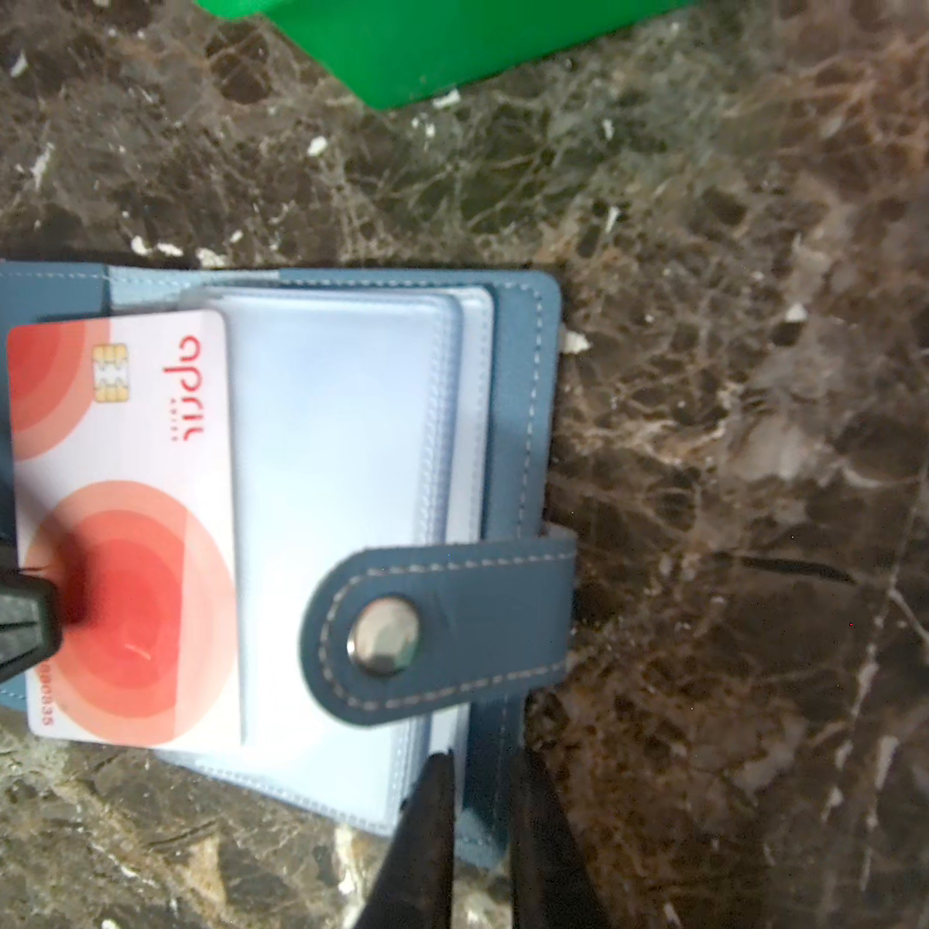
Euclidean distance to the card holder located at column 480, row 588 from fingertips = 1.5 inches
